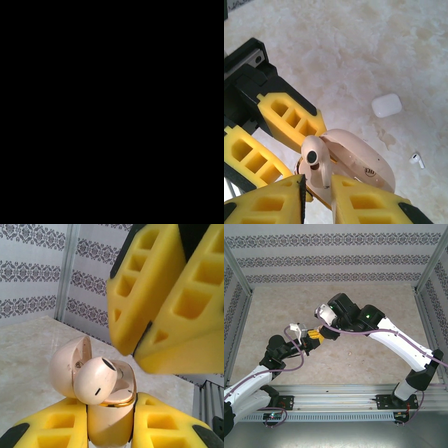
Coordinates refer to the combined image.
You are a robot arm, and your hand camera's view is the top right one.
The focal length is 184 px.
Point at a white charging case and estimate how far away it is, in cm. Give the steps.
Position in the image: (386, 105)
Opposite edges: (372, 109), (400, 101)
Apparent span = √((400 - 372)² + (109 - 101)²) = 29 px
Physical span ≈ 5.9 cm
Depth = focal length × physical span / apparent span = 184 × 5.9 / 29 = 37.4 cm
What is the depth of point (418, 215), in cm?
5.6
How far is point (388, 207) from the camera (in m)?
0.060
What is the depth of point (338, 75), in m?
0.435
